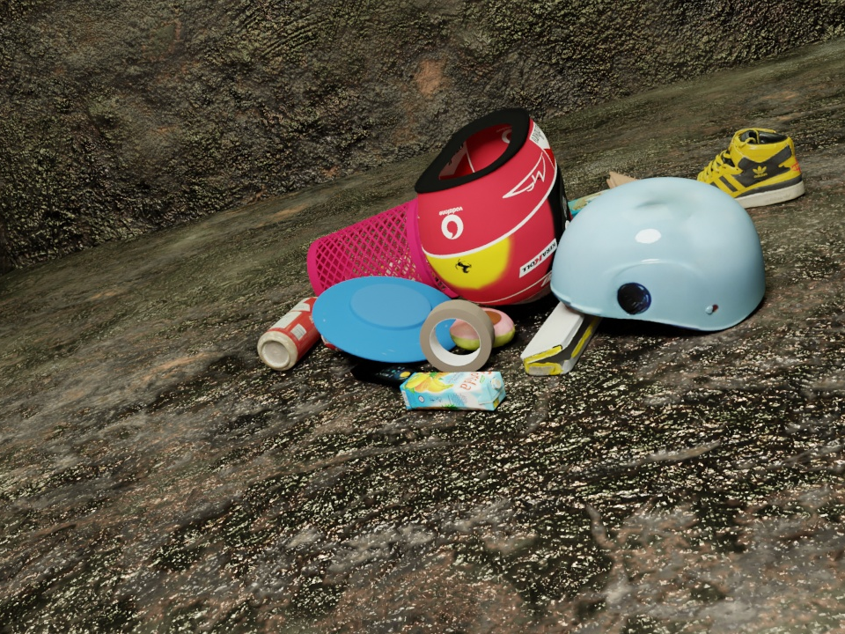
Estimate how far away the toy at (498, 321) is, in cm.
111.4
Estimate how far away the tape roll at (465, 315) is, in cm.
104.0
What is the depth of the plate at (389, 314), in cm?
117.7
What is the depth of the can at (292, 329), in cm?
130.6
